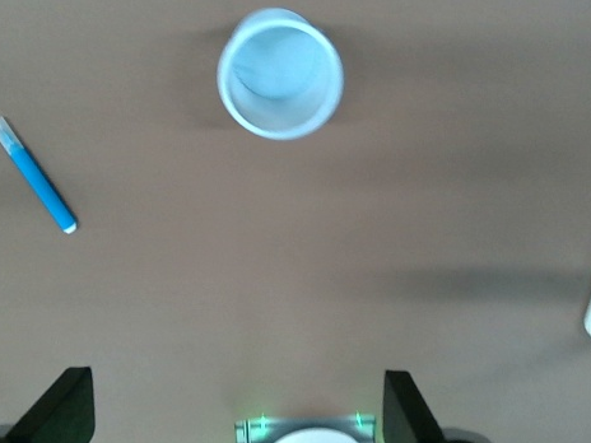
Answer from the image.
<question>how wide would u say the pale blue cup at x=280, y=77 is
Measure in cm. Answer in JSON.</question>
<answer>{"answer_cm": 9.4}</answer>
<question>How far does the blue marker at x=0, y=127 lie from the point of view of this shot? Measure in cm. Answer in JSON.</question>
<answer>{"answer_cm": 46.9}</answer>
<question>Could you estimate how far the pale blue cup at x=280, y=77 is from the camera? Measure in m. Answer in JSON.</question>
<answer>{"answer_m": 0.456}</answer>
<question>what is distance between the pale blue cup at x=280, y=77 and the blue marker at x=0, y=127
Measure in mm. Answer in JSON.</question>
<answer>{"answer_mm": 273}</answer>
